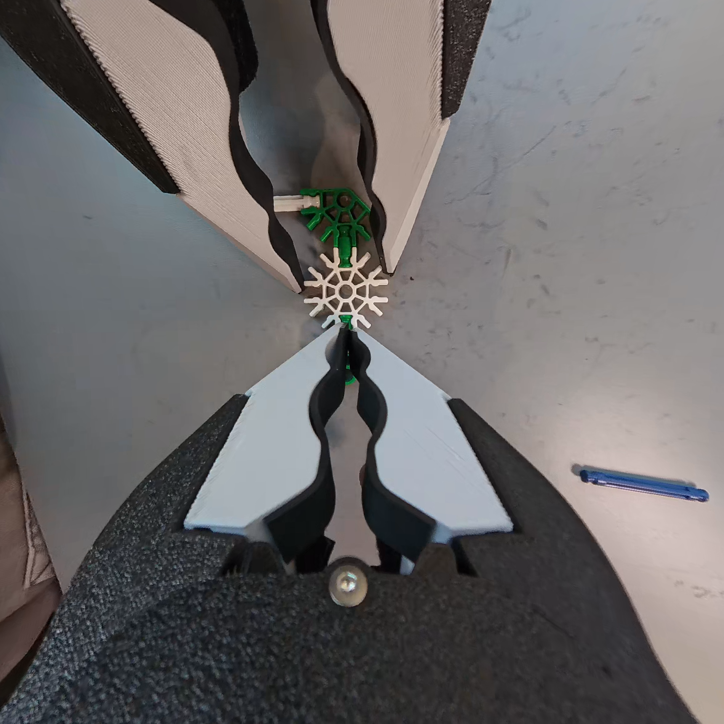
Query: How much extra distance from the camera does the spot at (75, 521) have compared with the spot at (148, 58) (centimeters)? Round it.
Result: 11 cm.
Query: How far does the camera sit from the spot at (589, 31) (centimeters)? Round it.
Result: 14 cm.
Query: Which is nearest the camera out of the spot at (309, 527) and the spot at (122, 701)?
Result: The spot at (122, 701).
Query: For this image, is the camera closer to the spot at (363, 134) or not, when compared with the spot at (413, 645)? (yes/no)
Result: No.
